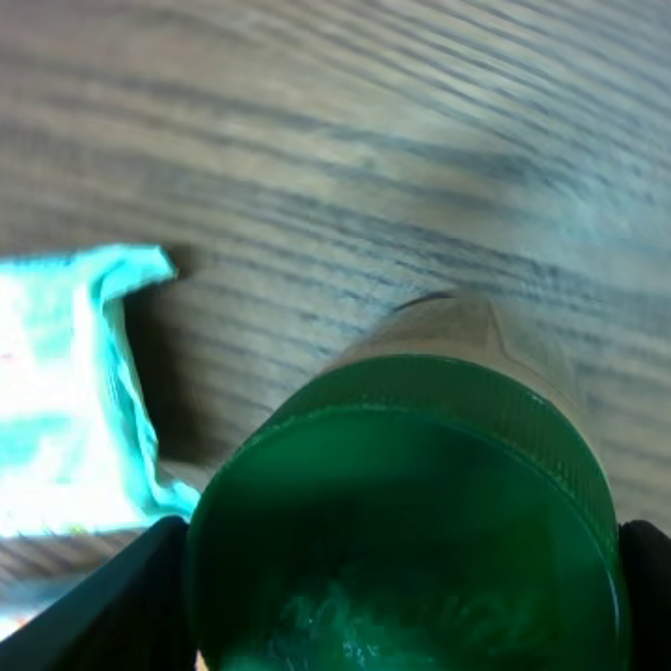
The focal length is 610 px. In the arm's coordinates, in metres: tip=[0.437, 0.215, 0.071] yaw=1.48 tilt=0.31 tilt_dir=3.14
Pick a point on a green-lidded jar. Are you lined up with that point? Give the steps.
Green-lidded jar: at (401, 537)
Where the gripper would land: (422, 554)
Gap right in the picture ≈ -0.002 m
Gap up in the picture ≈ 0.015 m
Picture right, in the arm's axes = (cos(yaw), sin(yaw)) = (cos(1.48), sin(1.48)) = (0.091, 0.996)
Picture up, in the arm's axes = (-sin(yaw), cos(yaw)) = (-0.996, 0.091)
Move = gap right · picture right + gap up · picture up = -0.002 · (0.091, 0.996) + 0.015 · (-0.996, 0.091) = (-0.015, -0.001) m
Goal = tip + move = (0.437, 0.215) + (-0.015, -0.001) = (0.422, 0.214) m
Length of the move = √((-0.015)² + (-0.001)²) = 0.015 m
Lined up (within 0.02 m)? 0.015 < 0.02, so yes
